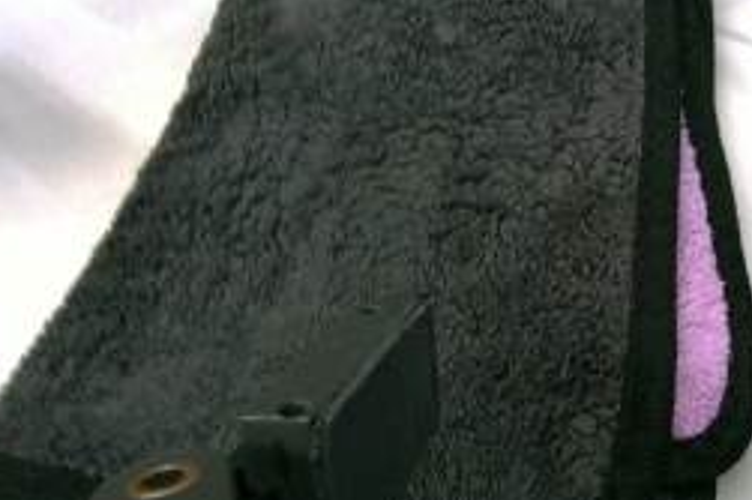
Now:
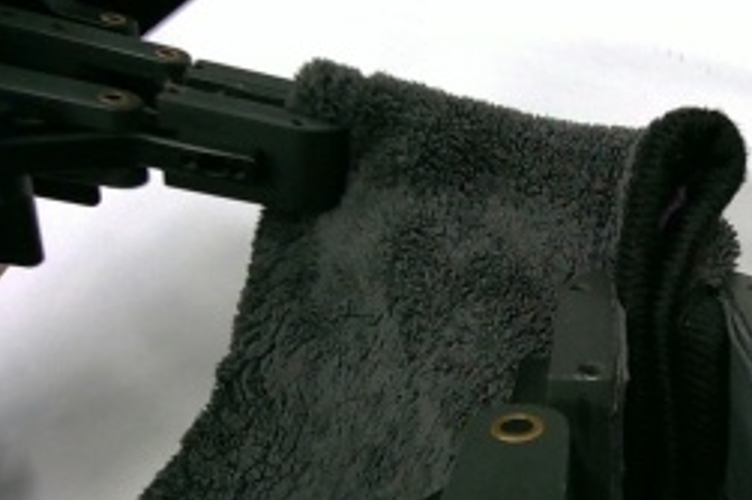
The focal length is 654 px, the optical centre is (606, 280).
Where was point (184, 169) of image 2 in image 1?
moved
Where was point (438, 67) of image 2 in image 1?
out of view
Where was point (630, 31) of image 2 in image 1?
out of view
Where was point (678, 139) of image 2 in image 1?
moved
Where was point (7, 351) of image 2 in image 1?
out of view
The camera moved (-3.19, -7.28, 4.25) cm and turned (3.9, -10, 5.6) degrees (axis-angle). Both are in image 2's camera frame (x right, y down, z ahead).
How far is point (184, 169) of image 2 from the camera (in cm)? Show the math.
Match in image 1: it moved, so can't triangulate
Depth ≈ 14.9 cm
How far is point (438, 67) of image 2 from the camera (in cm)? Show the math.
Match in image 1: out of view, so can't triangulate
Depth ≈ 28.8 cm
